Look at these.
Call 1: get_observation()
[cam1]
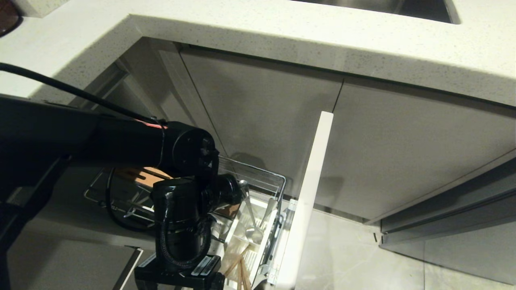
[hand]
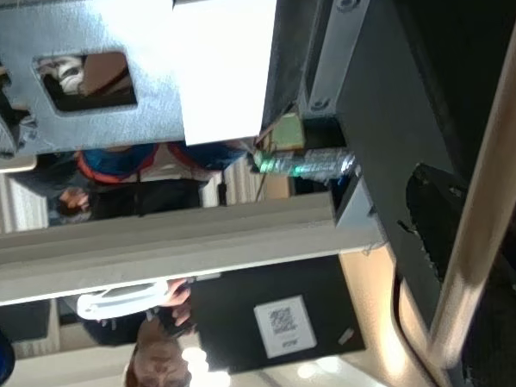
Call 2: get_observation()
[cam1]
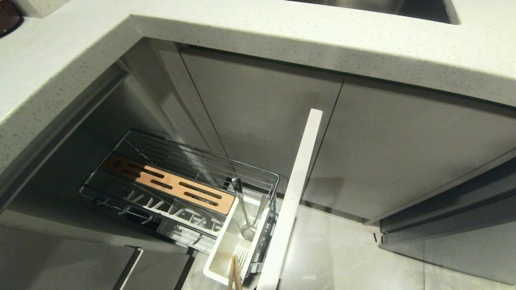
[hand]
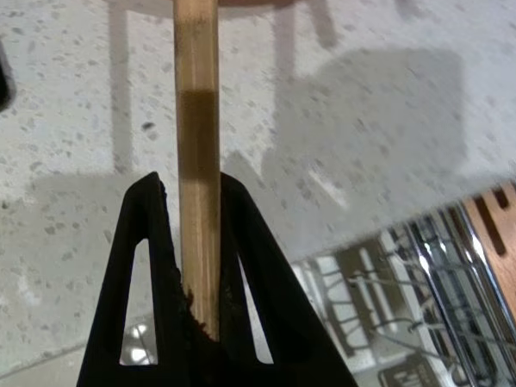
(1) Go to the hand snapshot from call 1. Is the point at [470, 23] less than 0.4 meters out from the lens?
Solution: yep
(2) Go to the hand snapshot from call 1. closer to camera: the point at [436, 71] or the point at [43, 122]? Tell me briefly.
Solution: It looks like the point at [436, 71] is nearer.
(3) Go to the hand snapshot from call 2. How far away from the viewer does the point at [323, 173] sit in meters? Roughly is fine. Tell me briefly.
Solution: Depth: 0.22 meters.
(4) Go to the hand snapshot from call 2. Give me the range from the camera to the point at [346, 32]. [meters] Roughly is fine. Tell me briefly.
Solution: Roughly 0.22 meters.
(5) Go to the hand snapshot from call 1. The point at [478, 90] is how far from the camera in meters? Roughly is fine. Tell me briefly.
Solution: It's about 0.23 meters away.
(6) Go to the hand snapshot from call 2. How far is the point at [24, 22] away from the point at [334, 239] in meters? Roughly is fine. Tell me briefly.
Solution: Straight line: 0.15 meters.
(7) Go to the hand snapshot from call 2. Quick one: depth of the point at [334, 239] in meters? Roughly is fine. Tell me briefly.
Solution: The depth is 0.21 meters.
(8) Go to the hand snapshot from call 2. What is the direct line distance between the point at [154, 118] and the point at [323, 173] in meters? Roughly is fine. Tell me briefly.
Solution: Looks like 0.07 meters.
